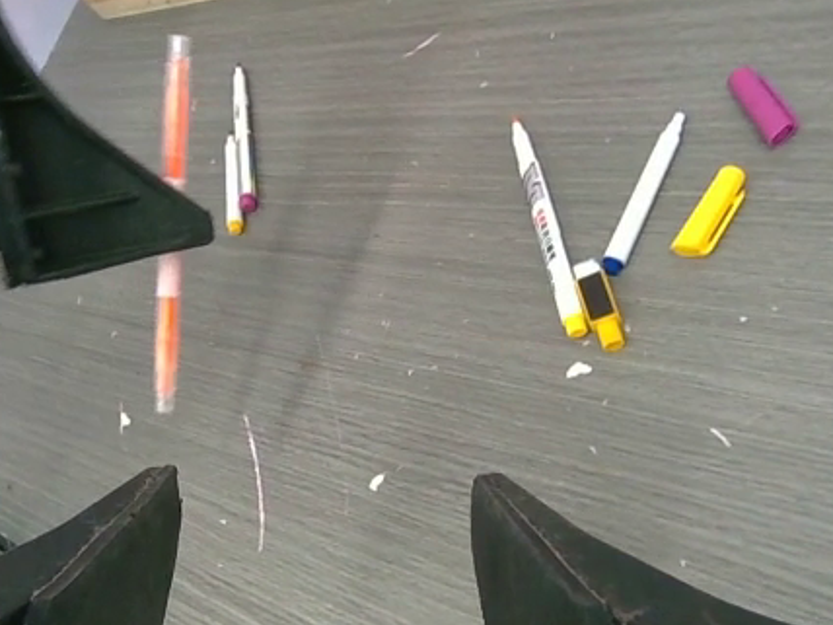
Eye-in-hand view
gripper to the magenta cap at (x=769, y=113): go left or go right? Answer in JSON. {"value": "right"}
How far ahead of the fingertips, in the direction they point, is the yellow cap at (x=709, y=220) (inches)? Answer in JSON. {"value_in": 7.1}
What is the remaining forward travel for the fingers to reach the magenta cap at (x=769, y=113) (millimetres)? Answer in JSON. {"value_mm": 215}
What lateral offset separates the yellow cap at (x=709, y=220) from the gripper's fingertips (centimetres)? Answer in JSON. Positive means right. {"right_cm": 16.0}
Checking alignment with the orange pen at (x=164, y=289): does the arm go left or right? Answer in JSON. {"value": "left"}
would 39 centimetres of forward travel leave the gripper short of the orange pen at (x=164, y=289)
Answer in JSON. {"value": false}
